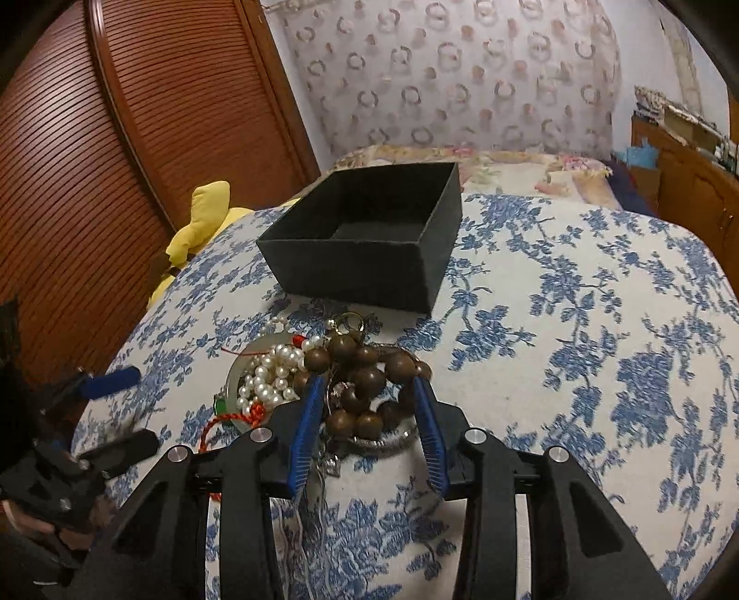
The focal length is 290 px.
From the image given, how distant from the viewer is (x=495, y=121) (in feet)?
4.839

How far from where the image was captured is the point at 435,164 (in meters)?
0.219

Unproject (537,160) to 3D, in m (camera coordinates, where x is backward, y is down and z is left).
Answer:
(-0.955, -0.662, -0.742)

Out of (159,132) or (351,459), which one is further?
(159,132)

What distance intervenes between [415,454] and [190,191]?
1.000 meters

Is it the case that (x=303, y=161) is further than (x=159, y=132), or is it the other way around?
(x=303, y=161)

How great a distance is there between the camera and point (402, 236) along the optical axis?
255 millimetres

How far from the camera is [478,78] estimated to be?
1.285 meters

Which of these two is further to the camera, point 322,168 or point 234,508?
point 322,168

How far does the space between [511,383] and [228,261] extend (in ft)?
1.095

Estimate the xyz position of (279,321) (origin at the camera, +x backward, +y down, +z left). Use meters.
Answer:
(-0.220, 0.008, 0.070)

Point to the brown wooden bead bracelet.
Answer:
[365, 383]

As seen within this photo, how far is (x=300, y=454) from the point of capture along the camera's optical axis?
0.240ft

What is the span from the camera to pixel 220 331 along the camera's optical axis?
234mm

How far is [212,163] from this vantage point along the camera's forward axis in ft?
2.655

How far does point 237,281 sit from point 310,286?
0.119 metres

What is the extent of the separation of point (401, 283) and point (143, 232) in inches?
35.37

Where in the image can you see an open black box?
(370, 245)

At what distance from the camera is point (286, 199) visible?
47.64 inches
